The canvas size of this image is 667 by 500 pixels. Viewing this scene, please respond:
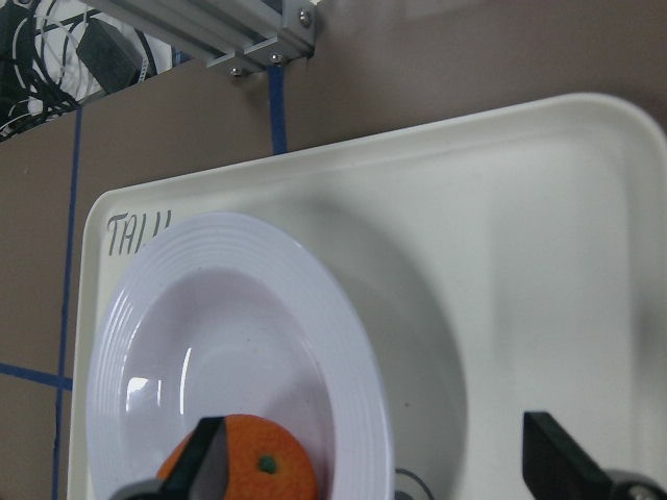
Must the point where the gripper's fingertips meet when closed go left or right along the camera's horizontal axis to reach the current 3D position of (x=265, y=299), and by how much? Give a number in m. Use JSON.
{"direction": "left", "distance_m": 0.048}

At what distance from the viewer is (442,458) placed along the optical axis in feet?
0.690

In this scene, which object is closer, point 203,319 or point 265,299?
point 265,299

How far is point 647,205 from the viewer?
0.567ft

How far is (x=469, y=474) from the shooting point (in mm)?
203

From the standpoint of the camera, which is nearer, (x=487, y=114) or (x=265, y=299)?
(x=487, y=114)

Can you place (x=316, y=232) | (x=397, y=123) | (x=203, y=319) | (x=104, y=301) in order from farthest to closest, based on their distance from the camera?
(x=104, y=301), (x=203, y=319), (x=316, y=232), (x=397, y=123)

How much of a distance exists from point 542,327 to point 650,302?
3.8 centimetres

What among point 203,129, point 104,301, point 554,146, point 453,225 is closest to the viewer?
point 554,146

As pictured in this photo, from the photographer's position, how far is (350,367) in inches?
7.78

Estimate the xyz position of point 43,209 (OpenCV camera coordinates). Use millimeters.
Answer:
(-273, -38, 451)

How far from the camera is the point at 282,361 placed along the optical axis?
10.42 inches

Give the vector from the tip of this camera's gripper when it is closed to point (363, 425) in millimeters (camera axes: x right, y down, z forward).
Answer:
(-1, 13, 34)

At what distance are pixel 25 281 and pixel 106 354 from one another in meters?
0.228

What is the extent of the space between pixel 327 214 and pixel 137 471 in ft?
0.630

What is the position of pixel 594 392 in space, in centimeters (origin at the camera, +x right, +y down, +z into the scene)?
(9.6, 5.3, 17.9)

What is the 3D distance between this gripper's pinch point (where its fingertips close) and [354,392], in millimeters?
37

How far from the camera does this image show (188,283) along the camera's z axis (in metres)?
0.268

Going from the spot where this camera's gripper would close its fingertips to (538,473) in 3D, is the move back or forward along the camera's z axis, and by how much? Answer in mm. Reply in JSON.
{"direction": "back", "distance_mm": 25}

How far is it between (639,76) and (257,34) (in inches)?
7.21

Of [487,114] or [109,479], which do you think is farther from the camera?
[109,479]

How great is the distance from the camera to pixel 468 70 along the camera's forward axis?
8.57 inches

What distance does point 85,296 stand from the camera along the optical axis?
0.378 meters

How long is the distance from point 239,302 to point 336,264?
59mm

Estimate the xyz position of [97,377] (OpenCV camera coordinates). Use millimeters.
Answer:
(-149, 80, 302)

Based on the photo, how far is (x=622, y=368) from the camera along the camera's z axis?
174 millimetres
